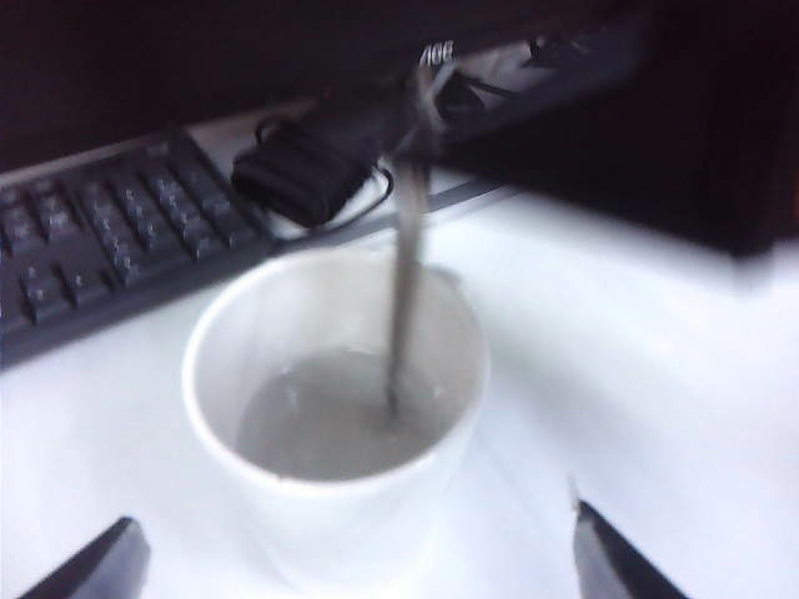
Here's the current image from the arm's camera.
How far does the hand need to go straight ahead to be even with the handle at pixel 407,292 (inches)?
3.8 in
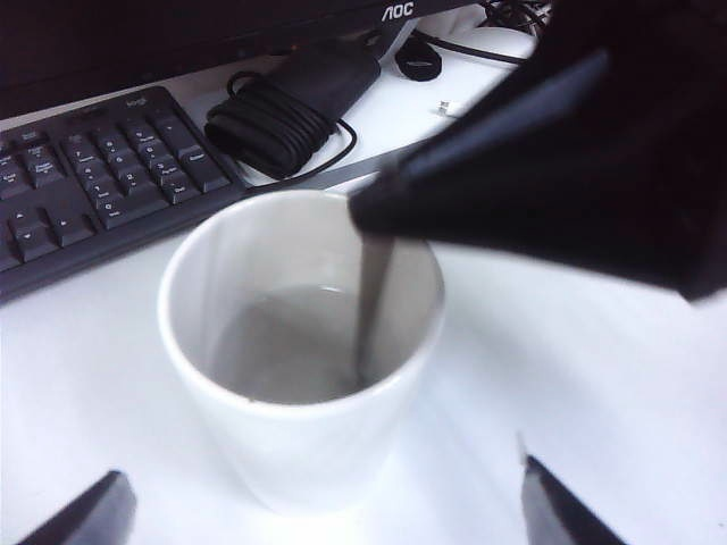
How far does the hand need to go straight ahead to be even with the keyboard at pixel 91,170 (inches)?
9.4 in
